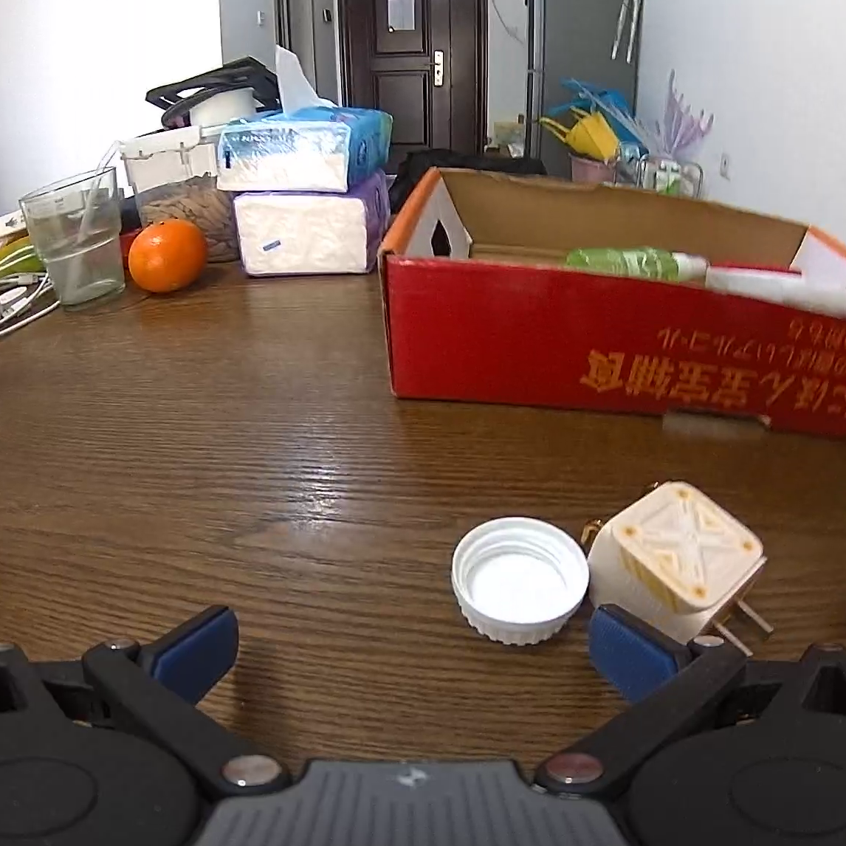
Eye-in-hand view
Check whether the width of the white bottle cap near (518, 573) is under 0.71 in.
Answer:
Nope
How far from the white bottle cap near (518, 573) is the red cardboard box near (489, 316)?
Answer:
4.2 in
